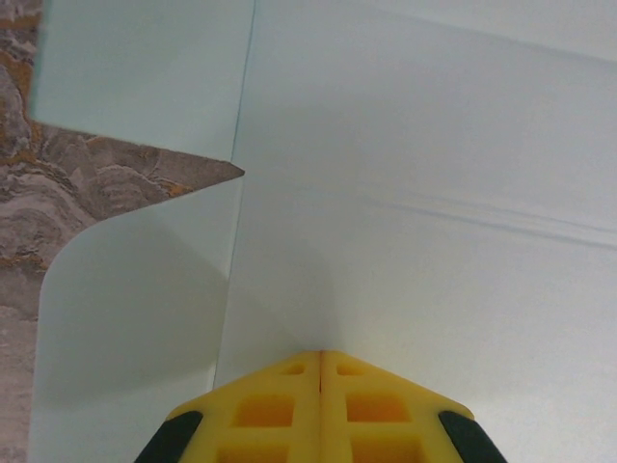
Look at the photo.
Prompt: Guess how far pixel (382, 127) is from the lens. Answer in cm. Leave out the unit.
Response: 9

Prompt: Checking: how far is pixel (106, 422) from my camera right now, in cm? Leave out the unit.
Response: 10

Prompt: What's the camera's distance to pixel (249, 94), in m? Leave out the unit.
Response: 0.09

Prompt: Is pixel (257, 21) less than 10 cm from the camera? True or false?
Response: True

